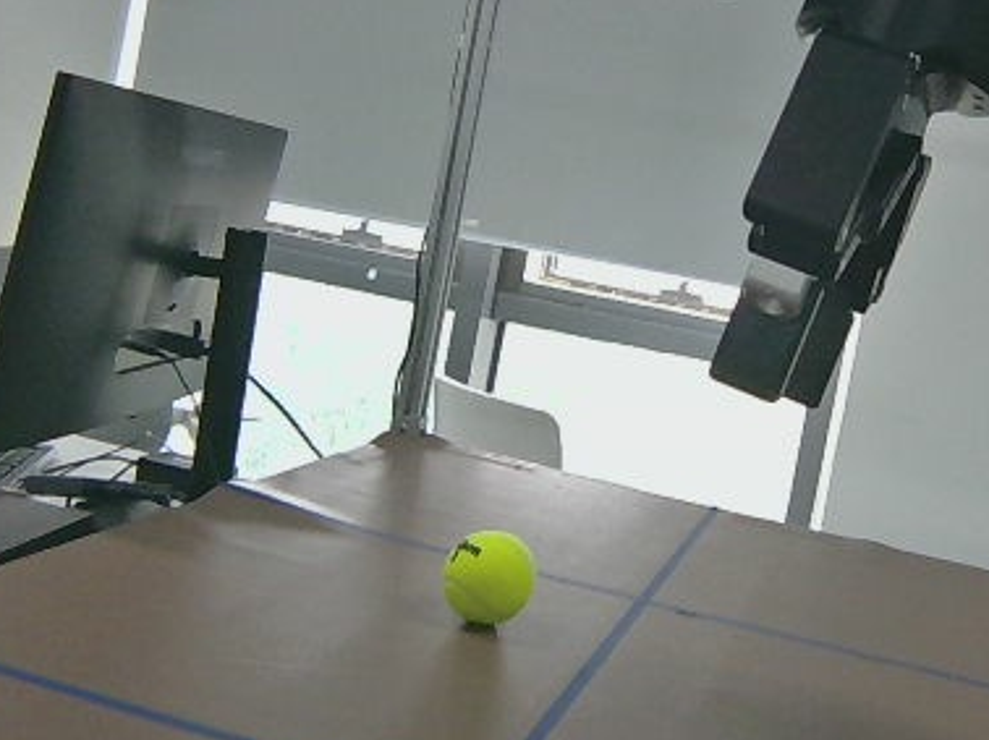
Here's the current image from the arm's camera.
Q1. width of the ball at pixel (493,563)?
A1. 6.6 cm

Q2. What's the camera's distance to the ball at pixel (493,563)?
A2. 88.1 cm

